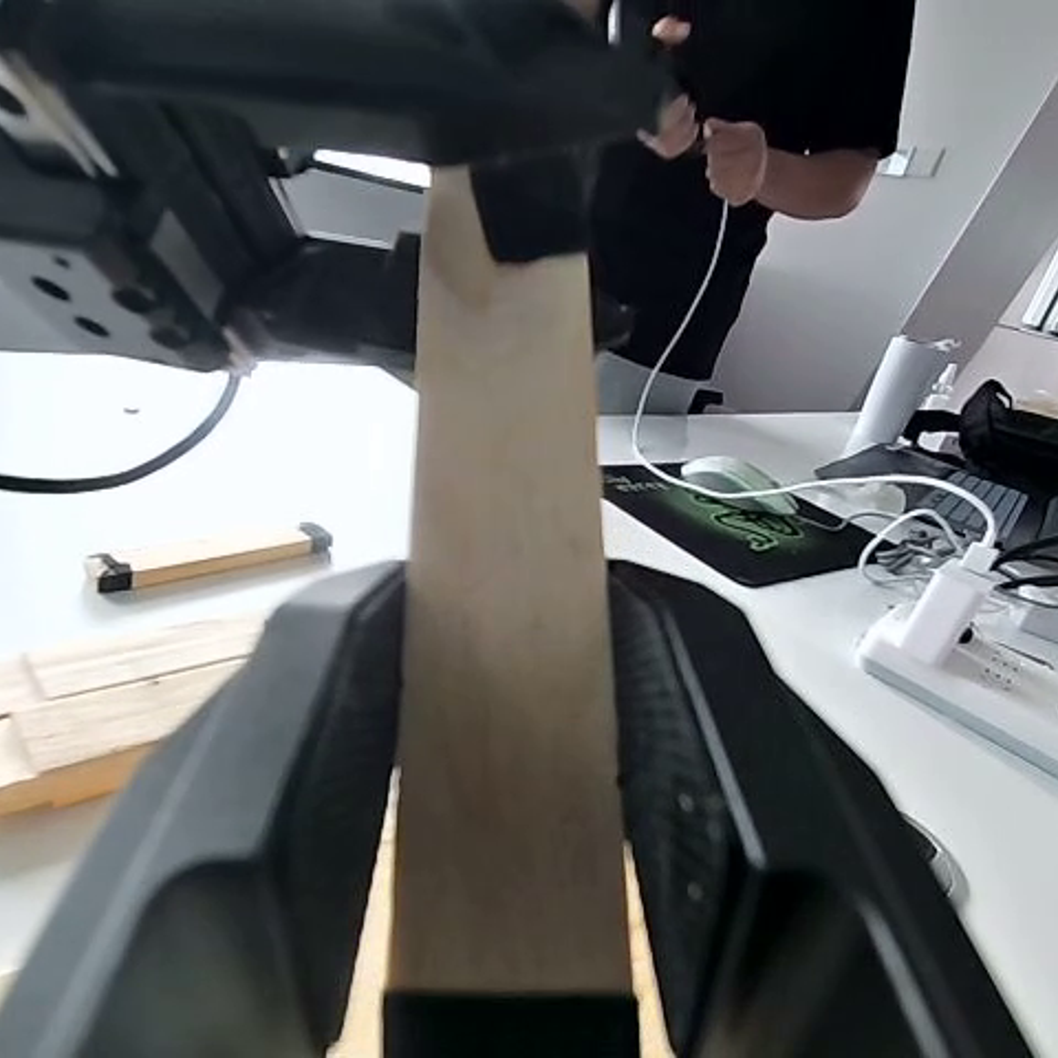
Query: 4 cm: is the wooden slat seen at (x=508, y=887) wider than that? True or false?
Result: false
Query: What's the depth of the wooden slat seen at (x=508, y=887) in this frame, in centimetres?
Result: 7.8
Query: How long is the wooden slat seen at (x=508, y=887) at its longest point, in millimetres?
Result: 104
